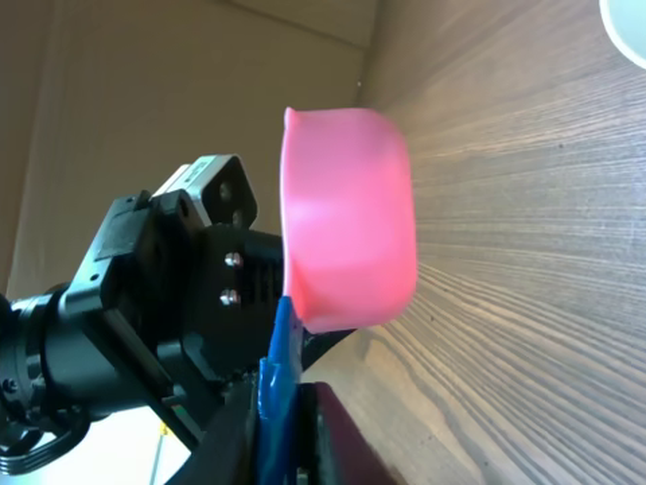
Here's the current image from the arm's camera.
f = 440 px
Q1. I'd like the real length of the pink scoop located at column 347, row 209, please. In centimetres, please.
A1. 6.1

